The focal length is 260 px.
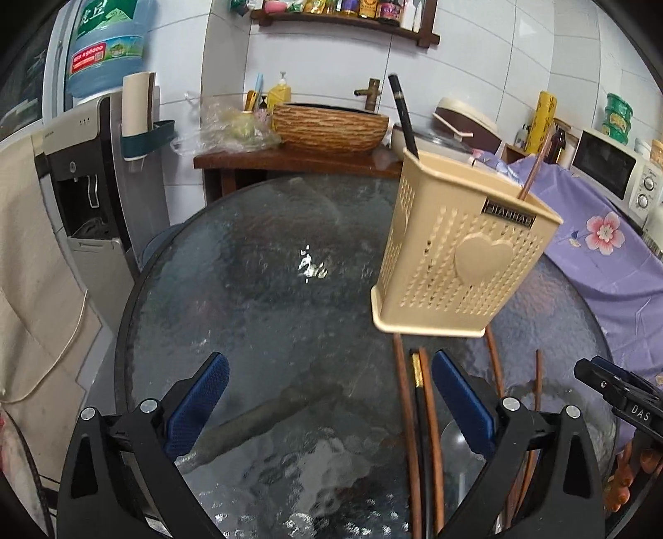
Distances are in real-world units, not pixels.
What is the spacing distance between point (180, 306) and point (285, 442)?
0.169 meters

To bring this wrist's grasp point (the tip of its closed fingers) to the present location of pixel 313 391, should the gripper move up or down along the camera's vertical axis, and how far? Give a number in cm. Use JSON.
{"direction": "down", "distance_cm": 5.4}

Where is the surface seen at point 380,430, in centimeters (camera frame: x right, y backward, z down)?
(3.7, -16.7, 11.6)

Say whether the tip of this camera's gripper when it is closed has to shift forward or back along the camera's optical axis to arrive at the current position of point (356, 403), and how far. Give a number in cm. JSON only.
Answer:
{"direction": "forward", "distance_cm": 5.3}

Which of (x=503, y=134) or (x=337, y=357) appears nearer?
(x=337, y=357)

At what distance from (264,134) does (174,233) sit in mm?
517

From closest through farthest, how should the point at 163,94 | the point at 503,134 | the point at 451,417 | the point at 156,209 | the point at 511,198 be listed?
1. the point at 511,198
2. the point at 451,417
3. the point at 163,94
4. the point at 156,209
5. the point at 503,134

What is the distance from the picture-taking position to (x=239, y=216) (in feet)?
1.230

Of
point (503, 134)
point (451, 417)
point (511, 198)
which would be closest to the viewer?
point (511, 198)

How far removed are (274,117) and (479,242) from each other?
2.472ft

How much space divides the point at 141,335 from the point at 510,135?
61.07 inches

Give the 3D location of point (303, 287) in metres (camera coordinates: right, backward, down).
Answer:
(-0.030, -0.276, 0.009)

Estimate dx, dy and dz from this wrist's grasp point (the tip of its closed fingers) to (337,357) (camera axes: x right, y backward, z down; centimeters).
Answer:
(0.5, -8.5, 3.4)

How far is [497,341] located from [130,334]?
39.7 cm

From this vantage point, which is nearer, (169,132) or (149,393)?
(149,393)

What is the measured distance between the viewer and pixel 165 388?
6.42 inches

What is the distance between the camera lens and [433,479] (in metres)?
0.132

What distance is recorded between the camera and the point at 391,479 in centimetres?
13.7

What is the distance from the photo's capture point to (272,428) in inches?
6.32

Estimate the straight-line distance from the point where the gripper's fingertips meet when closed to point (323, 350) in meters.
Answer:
0.093

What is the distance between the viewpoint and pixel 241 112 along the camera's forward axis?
687mm

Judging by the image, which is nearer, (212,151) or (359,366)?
(359,366)

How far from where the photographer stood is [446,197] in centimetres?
14.6

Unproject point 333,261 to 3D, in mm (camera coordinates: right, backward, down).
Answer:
(3, -318, -22)

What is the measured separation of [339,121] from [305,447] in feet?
2.325

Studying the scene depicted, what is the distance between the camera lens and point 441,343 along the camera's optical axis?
23.7 centimetres

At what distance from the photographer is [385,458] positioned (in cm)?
15.0
